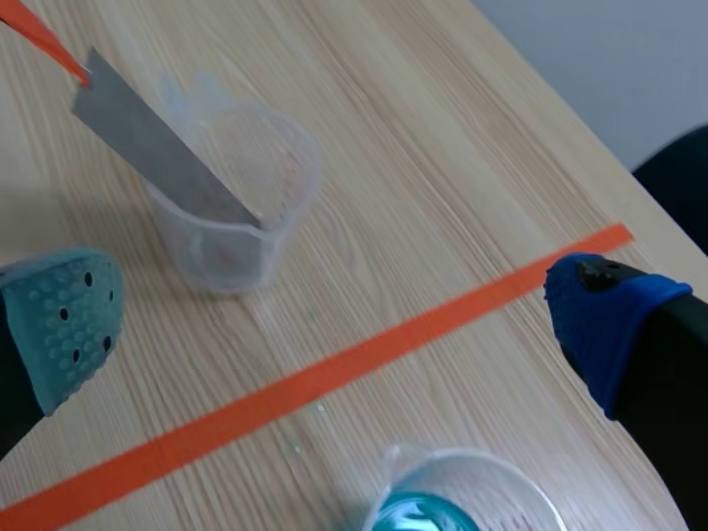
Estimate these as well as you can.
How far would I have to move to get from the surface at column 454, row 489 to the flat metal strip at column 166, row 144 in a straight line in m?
0.228 meters
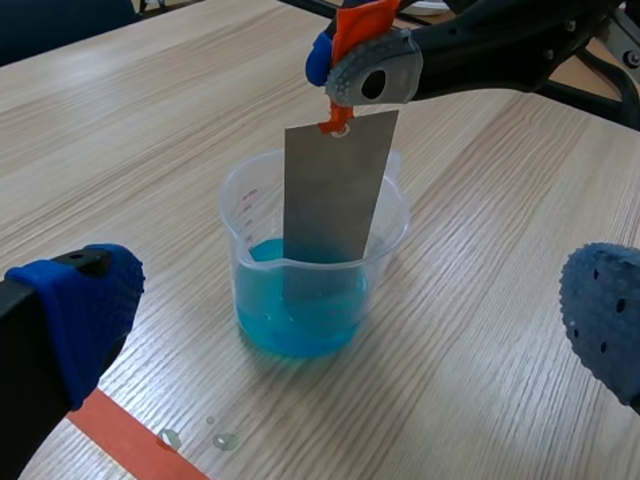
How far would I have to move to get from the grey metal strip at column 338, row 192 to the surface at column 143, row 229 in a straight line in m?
0.186 meters
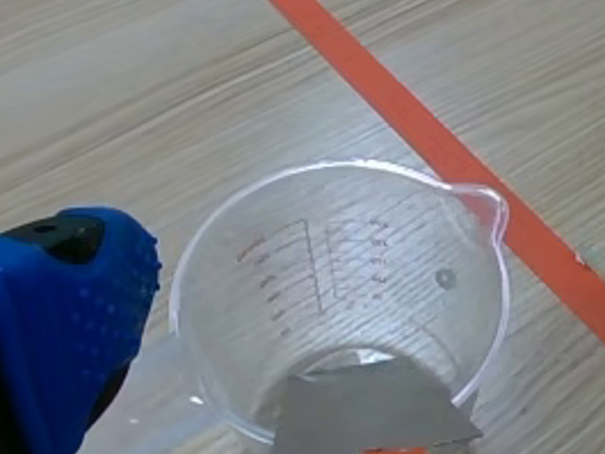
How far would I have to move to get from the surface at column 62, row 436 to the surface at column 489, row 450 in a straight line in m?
0.231 meters
